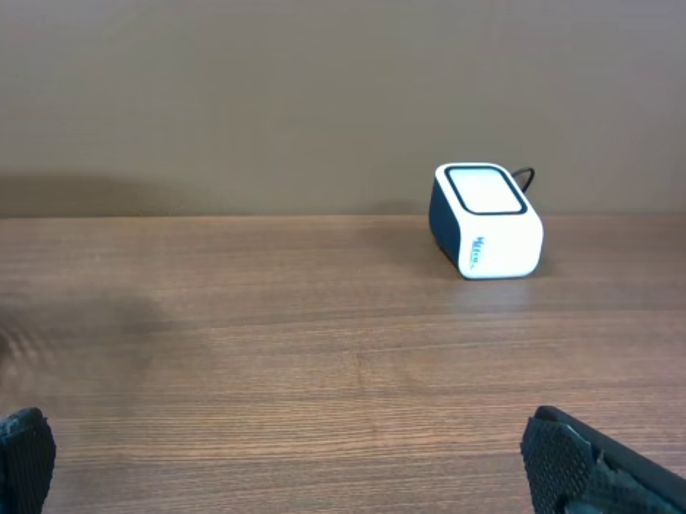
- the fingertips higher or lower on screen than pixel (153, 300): Lower.
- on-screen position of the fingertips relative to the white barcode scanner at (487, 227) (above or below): Below.
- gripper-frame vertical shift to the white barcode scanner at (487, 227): Down by 102 millimeters.
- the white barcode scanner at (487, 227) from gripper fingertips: 430 millimeters.
